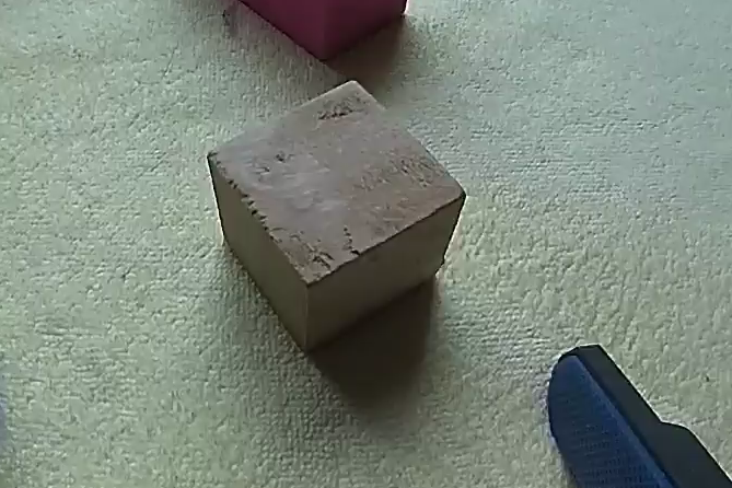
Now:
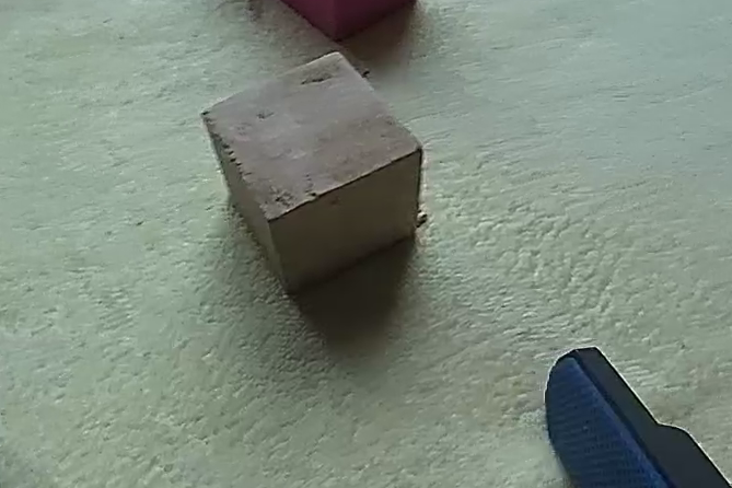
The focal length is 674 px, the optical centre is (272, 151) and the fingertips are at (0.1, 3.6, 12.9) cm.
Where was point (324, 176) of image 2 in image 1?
[365, 230]
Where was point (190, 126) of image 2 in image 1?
[170, 160]
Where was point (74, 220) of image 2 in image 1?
[46, 273]
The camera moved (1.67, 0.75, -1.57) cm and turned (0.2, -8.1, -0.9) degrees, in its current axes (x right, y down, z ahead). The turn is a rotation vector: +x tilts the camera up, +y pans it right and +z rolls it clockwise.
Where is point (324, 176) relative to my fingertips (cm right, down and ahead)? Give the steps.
Match in image 1: (365, 230)
Lens distortion: small
Corrected for the turn = (365, 230) rotated by (-0.2, 8.1, 0.9) degrees = (463, 237)
Shift in x = 463 - 324 = 139 px
Pixels from centre = 463 - 272 = 191 px
Depth = (focal length * move right - pixels from centre * move ahead) / shift = (674 * 1.67 - 191 * (-1.57)) / 139 = (1125.58 - (-299.87)) / 139 = 1425.45 / 139 = 10.3 cm
Right of the camera = (x - centre x) * depth / focal length = (324 - 272) * 10.3 / 674 = 0.8 cm
Down from the camera = (y - centre y) * depth / focal length = (176 - 151) * 10.3 / 674 = 0.4 cm
From the fingertips = (right, down, depth) - fingertips = (0.8, 0.4, 10.3) - (0.1, 3.6, 12.9) = (0.7, -3.2, -2.6) cm
Between the fingers? no
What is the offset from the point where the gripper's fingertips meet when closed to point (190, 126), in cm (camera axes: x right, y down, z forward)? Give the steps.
Match in image 1: (170, 160)
Lens distortion: small
Corrected for the turn = (170, 160) rotated by (-0.2, 8.1, 0.9) degrees = (266, 161)
Shift in x = 266 - 190 = 76 px
Pixels from centre = 266 - 272 = -6 px
Depth = (focal length * move right - pixels from centre * move ahead) / shift = (674 * 1.67 - (-6) * (-1.57)) / 76 = (1125.58 - 9.42) / 76 = 1116.16 / 76 = 14.7 cm
Right of the camera = (x - centre x) * depth / focal length = (190 - 272) * 14.7 / 674 = -1.8 cm
Down from the camera = (y - centre y) * depth / focal length = (126 - 151) * 14.7 / 674 = -0.5 cm
From the fingertips = (right, down, depth) - fingertips = (-1.8, -0.5, 14.7) - (0.1, 3.6, 12.9) = (-1.9, -4.1, 1.8) cm
Between the fingers? no
